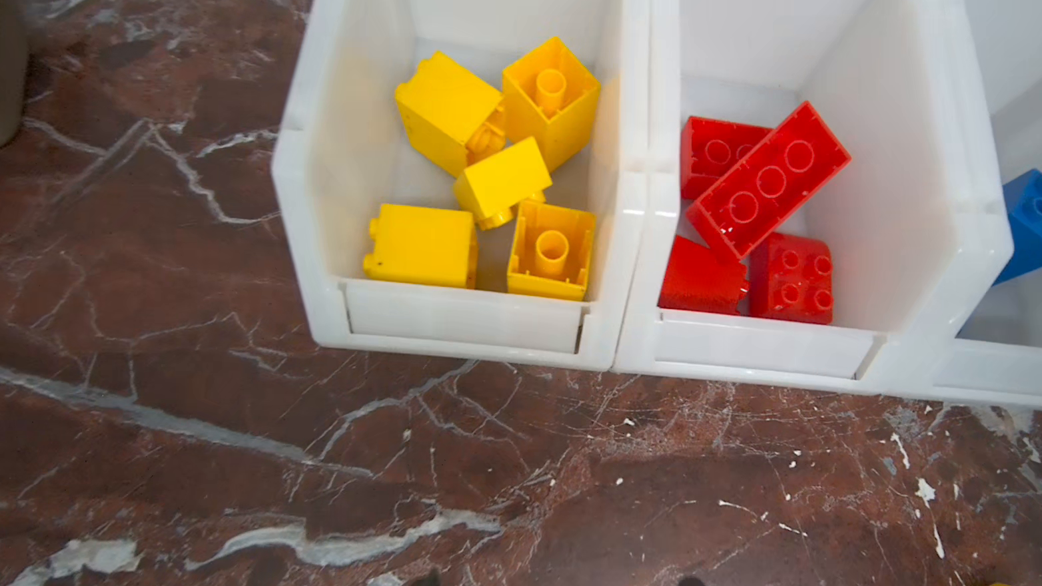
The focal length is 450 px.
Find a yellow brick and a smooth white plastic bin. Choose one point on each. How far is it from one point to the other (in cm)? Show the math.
Yellow brick: at (424, 241), depth ≈ 18.6 cm
Smooth white plastic bin: at (477, 5), depth ≈ 22.5 cm
Gap in the image plane ≈ 12.1 cm
Depth gap = 22.5 − 18.6 = 3.9 cm
Total distance = √(gap in the image plane² + depth gap²) = √(12.1² + 3.9²) = 12.7 cm
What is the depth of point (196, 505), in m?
0.186
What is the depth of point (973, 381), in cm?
19.2
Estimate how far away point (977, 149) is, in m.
0.167
